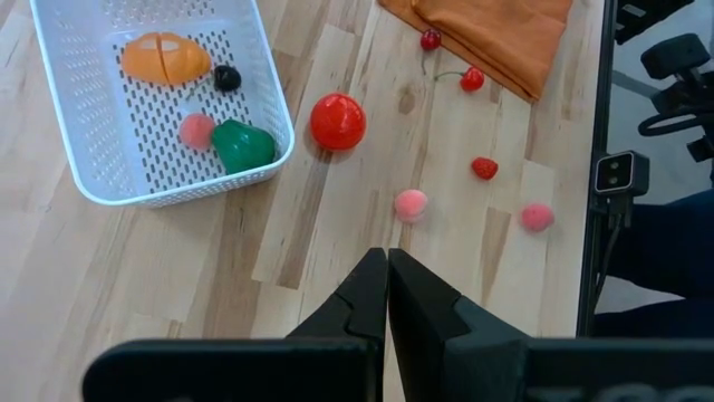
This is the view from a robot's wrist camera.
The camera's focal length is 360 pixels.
**Question:** Would the red ball near (338, 118) have a smaller row number than the small pink ball near (537, 216) in an image array where row 0 is the top?
**Answer:** Yes

**Question:** I want a half-size crop that includes the small pink ball near (537, 216). Which half do I discard, right or left?
**Answer:** Left

**Question:** Suppose a toy car drives from the small pink ball near (537, 216) straight to the photo's left side. Does it have to cross the middle of the photo?
**Answer:** Yes

